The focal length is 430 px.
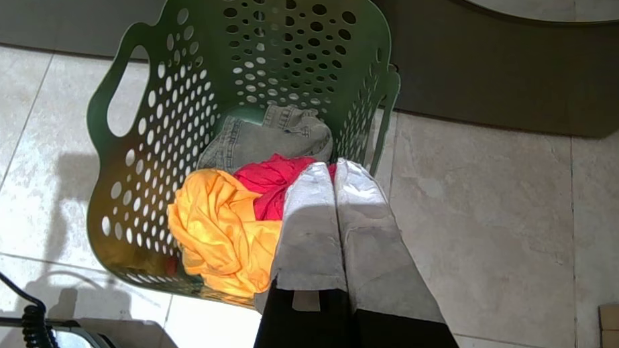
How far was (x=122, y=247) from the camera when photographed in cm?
48.9

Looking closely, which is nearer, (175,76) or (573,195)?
(175,76)

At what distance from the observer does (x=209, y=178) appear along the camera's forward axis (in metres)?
0.654

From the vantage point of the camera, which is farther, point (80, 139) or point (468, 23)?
point (80, 139)

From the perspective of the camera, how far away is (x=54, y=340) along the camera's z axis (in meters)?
0.432

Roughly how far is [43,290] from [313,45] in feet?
1.969

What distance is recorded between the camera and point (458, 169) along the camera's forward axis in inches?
32.91

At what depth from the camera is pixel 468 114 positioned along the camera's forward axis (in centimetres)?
83.0

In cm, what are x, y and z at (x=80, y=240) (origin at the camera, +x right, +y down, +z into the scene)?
(-40.1, 11.6, 73.7)

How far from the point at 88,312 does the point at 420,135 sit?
2.237 feet

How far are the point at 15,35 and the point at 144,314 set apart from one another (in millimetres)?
587

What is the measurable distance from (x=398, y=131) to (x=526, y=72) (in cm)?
24.9

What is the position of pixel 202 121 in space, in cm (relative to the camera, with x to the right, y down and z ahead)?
(-18.0, -8.8, 72.1)

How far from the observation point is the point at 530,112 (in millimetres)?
788

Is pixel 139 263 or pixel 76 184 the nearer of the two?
pixel 139 263

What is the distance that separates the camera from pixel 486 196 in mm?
820

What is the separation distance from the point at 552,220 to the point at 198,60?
69.5 cm

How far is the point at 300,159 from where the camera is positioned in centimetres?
68.6

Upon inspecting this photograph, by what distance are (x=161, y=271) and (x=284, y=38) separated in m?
0.384

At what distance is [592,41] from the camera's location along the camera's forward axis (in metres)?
0.600

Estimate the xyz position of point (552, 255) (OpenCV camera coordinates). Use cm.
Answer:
(44.4, 14.9, 79.0)
